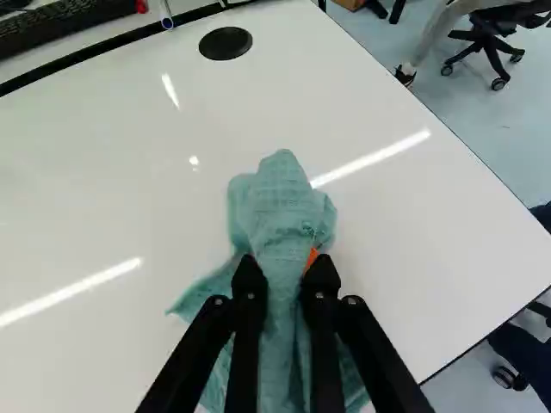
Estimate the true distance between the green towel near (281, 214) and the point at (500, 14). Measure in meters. 1.863m
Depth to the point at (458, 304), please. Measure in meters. 0.188m
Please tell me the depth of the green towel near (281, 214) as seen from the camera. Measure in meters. 0.143m
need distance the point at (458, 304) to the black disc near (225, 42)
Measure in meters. 0.477m
